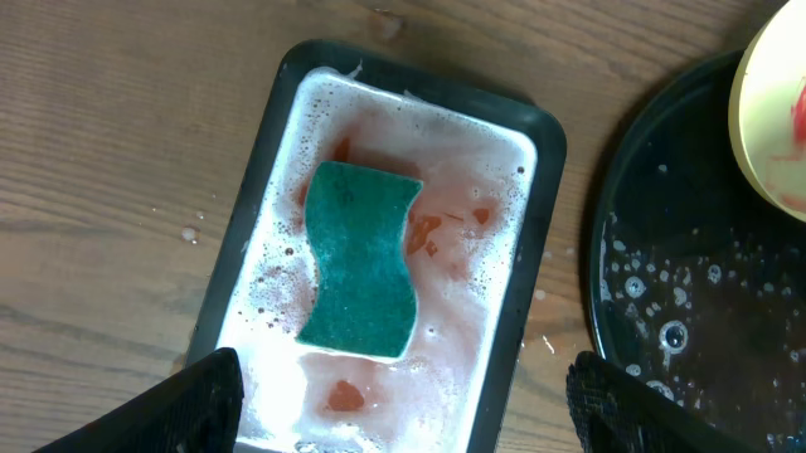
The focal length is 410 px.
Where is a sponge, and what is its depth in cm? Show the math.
Position in the image: (359, 200)
Edge pixels: (355, 354), (366, 169)
Apparent span = √((366 - 355)² + (354 - 169)²) = 185 px
Actual span ≈ 12.1 cm
Distance from the camera = focal length · actual span / apparent span = 410 · 12.1 / 185 = 26.8 cm
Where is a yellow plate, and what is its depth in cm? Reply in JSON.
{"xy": [768, 93], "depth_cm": 30.1}
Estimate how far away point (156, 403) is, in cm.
6.6
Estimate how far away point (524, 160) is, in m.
0.295
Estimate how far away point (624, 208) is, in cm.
30.1
